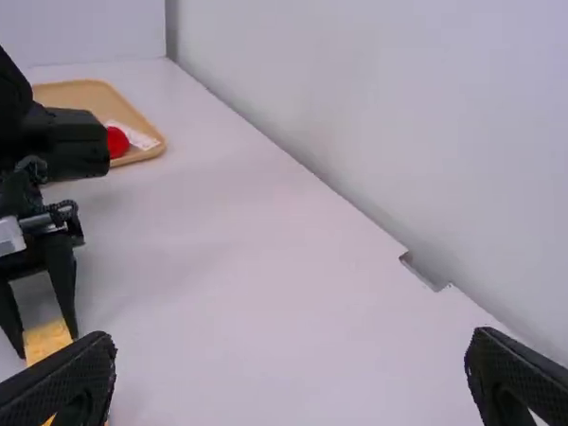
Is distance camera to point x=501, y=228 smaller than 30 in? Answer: Yes
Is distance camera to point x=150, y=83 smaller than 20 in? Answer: No
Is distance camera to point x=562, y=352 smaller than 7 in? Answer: No
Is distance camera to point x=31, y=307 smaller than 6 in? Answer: No
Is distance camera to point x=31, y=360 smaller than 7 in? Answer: No
